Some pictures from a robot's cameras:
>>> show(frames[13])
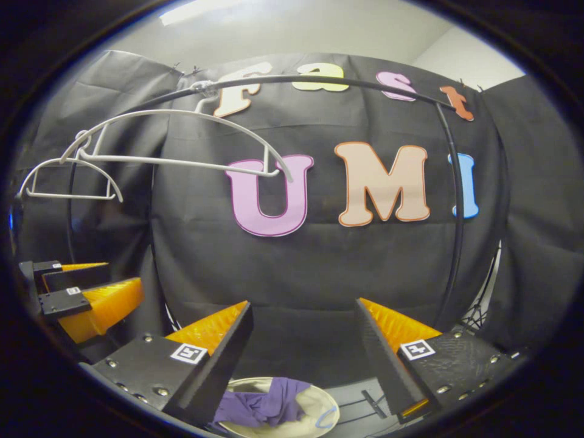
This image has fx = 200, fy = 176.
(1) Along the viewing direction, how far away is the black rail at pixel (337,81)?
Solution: 26.1 cm
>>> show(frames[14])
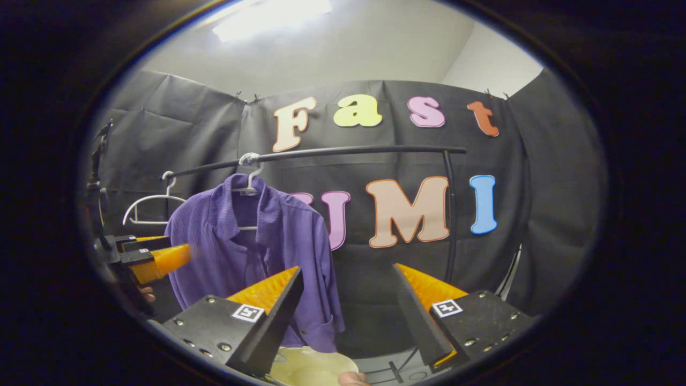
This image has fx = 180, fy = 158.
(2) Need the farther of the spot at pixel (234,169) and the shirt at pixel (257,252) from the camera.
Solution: the spot at pixel (234,169)
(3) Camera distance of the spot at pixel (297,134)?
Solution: 81.2 cm
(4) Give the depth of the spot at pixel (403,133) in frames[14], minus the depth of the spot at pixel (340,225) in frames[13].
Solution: 10.0 cm
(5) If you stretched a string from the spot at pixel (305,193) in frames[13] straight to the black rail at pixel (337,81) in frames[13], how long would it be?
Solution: 41.0 cm
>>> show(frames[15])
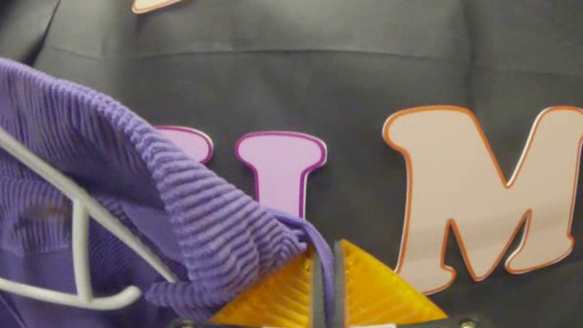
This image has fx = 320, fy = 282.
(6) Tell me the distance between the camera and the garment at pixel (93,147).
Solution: 10.8 cm
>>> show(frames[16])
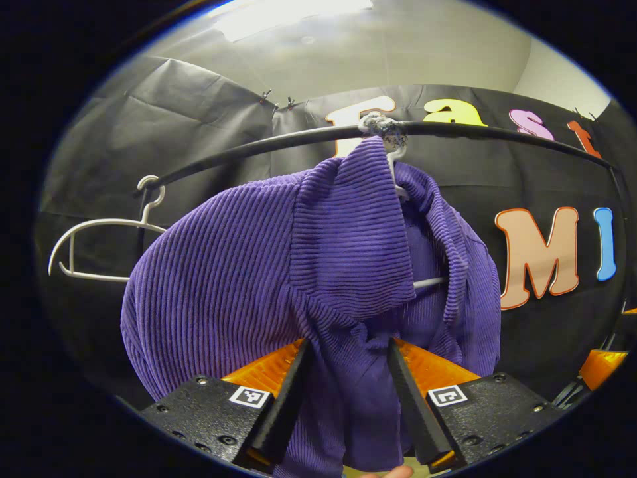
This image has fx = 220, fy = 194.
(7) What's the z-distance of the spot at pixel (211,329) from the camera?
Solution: 10.1 cm
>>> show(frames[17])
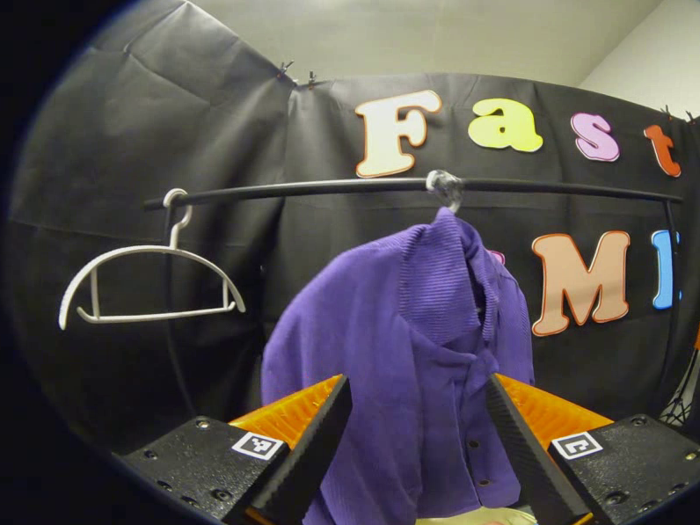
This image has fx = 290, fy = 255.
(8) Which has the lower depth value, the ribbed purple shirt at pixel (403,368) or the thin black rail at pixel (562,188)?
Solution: the ribbed purple shirt
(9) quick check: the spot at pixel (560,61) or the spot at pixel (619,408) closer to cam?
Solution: the spot at pixel (619,408)
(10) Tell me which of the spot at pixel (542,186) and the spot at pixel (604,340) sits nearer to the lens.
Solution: the spot at pixel (542,186)
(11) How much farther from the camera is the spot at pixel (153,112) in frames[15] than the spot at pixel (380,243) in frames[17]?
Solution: 22.2 cm
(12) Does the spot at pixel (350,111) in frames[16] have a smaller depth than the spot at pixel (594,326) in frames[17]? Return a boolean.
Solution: false
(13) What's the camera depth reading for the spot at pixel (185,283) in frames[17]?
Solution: 48.9 cm
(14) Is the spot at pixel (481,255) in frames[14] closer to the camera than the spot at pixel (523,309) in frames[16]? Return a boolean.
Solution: false
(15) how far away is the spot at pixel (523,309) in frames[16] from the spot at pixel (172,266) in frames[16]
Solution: 61.7 cm
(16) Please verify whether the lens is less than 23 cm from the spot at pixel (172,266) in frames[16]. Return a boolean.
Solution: true
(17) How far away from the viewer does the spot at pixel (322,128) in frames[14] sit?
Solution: 79.0 cm
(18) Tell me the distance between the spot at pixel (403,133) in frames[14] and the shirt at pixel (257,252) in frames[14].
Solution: 77.4 cm
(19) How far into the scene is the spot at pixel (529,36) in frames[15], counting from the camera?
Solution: 33.8 cm
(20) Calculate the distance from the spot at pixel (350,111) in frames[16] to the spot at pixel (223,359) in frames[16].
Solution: 83.4 cm
